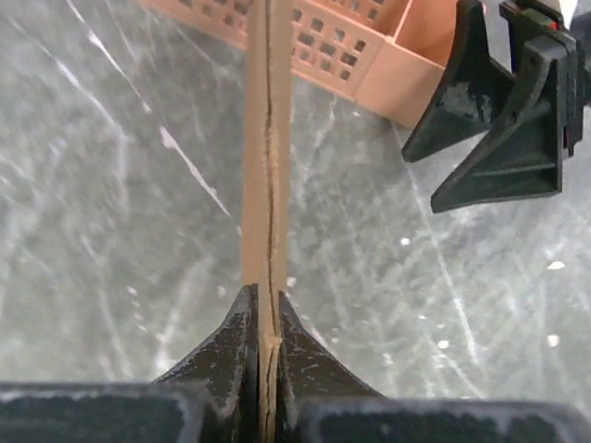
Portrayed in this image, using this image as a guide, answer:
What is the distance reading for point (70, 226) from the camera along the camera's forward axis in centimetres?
38.5

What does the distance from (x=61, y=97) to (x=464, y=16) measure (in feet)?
1.079

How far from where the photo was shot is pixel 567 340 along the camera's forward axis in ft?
1.467

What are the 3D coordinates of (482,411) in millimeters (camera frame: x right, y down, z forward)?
(13, 14, 35)

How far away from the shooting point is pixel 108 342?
0.363 m

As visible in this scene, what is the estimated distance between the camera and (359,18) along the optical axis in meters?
0.492

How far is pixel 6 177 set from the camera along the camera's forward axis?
15.21 inches

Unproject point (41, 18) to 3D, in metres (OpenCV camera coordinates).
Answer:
(-0.232, -0.186, 0.439)

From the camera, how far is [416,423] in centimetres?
3.5

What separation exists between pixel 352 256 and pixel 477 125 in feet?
0.476

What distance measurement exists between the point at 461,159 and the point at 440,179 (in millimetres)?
34

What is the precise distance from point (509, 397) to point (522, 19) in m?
0.298

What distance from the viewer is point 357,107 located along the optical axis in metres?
0.479

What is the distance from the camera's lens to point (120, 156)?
413 millimetres

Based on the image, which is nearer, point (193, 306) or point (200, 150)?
point (193, 306)

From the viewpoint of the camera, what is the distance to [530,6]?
30.9 centimetres

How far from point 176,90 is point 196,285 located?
18.1 cm

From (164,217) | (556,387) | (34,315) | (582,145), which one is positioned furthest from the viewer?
(582,145)

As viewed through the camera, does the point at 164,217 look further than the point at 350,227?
No

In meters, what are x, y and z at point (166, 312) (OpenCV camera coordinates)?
(-0.102, 0.072, 0.380)

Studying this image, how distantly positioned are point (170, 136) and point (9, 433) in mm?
415

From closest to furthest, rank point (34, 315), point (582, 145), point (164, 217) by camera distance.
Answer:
point (34, 315)
point (164, 217)
point (582, 145)
